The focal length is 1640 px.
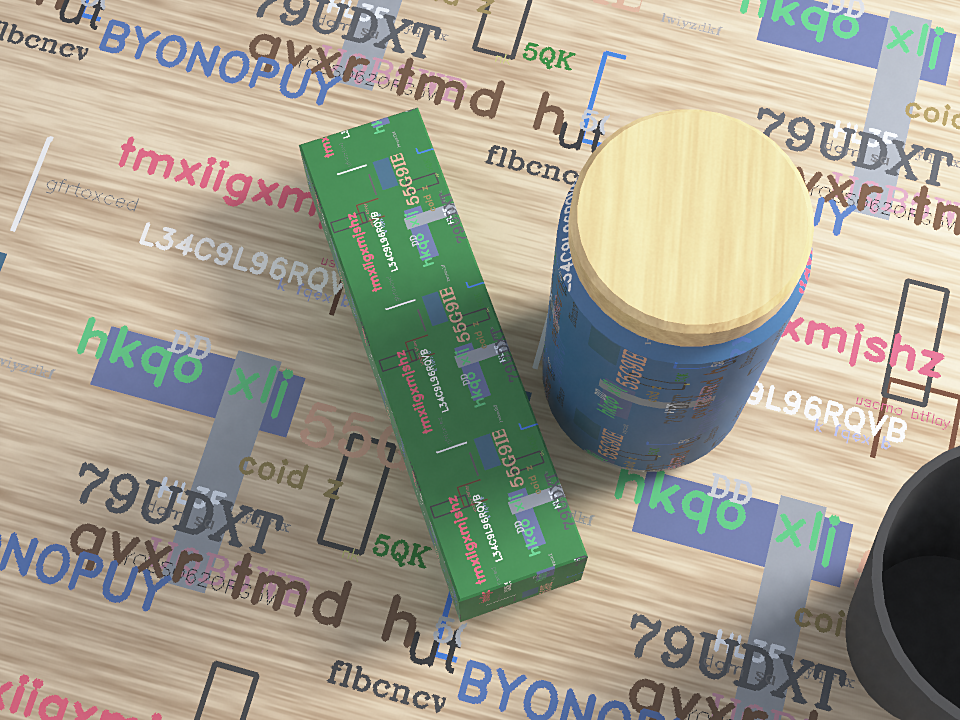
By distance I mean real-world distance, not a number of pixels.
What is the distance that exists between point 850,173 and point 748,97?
0.165 feet

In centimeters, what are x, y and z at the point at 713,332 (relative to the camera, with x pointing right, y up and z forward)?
(6.5, 0.8, 45.9)

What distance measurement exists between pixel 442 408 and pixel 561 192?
0.384 ft

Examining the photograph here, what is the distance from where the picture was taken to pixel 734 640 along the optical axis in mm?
580

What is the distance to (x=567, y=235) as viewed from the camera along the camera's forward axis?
484 mm

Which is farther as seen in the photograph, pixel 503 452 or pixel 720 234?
pixel 503 452

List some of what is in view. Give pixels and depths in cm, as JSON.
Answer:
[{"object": "jar", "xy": [672, 286], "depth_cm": 46.1}]

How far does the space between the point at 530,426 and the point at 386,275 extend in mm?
75

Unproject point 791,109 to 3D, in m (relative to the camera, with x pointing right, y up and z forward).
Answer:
(0.123, 0.099, 0.645)

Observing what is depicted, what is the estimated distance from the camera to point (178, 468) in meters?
0.600

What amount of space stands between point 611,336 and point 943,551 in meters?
0.179

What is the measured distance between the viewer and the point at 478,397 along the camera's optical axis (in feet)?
1.850

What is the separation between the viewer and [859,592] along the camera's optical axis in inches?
20.79

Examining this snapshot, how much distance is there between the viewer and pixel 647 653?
1.897 ft

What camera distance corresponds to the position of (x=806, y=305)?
619 mm

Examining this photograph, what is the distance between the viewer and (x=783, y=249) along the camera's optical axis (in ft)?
1.524

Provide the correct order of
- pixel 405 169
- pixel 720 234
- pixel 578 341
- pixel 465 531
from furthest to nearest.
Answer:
pixel 405 169 > pixel 465 531 > pixel 578 341 > pixel 720 234
